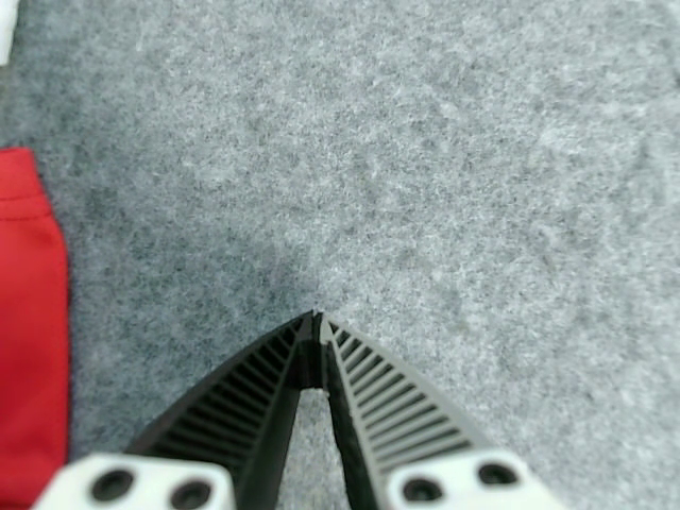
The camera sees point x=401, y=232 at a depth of 13.4 cm.
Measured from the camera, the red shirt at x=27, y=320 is 12.9 cm away.
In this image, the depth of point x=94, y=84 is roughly 13.8 cm.
